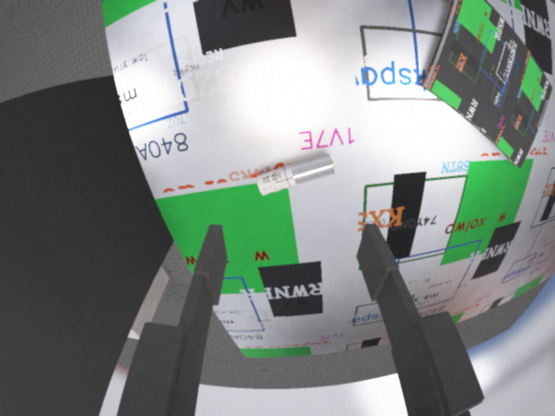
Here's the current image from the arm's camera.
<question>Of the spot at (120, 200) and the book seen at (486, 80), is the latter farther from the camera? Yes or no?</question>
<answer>no</answer>
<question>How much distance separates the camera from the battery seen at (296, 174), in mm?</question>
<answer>189 millimeters</answer>
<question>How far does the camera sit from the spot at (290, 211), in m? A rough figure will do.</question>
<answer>0.23 meters</answer>
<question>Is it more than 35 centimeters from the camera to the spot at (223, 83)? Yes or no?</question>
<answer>no</answer>
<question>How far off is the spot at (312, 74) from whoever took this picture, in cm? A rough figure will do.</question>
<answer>16 centimeters</answer>
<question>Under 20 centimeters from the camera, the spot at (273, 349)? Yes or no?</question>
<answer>no</answer>
